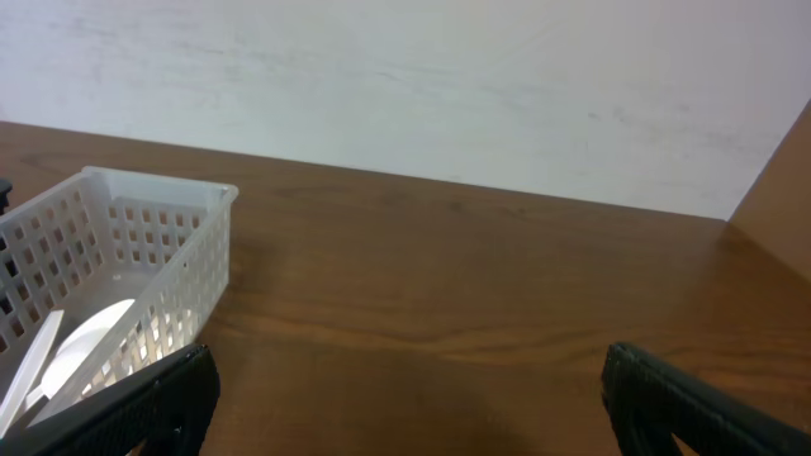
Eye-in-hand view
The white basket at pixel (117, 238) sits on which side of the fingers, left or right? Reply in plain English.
To center on the white basket at pixel (117, 238), the arm must translate left.

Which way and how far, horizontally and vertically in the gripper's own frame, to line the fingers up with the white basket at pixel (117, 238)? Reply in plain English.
To line the gripper up with the white basket at pixel (117, 238) in its own frame, it should move 24.0 centimeters left and 8.1 centimeters down.

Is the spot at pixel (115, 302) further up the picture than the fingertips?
Yes.

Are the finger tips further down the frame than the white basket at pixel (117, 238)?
Yes.

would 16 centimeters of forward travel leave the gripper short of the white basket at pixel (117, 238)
Yes.

